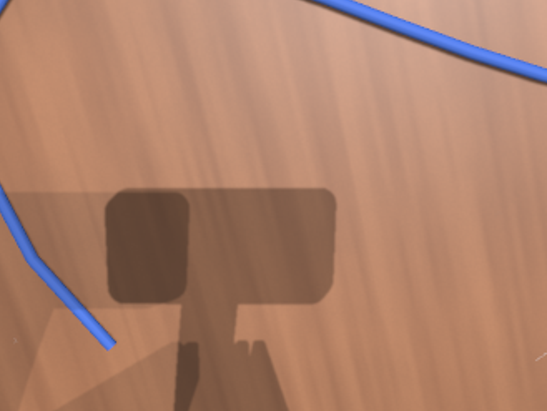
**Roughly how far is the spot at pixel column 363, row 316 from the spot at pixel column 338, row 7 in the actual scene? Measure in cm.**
8.0 centimeters

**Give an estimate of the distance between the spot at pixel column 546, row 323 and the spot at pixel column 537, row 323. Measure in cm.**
0.2 centimeters

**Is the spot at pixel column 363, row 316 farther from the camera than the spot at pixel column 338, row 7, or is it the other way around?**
the spot at pixel column 363, row 316

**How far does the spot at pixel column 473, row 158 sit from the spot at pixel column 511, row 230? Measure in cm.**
2.2 centimeters

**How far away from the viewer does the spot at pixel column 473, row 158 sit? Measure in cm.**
15.0 centimeters

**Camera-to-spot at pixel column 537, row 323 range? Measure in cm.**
16.0 centimeters

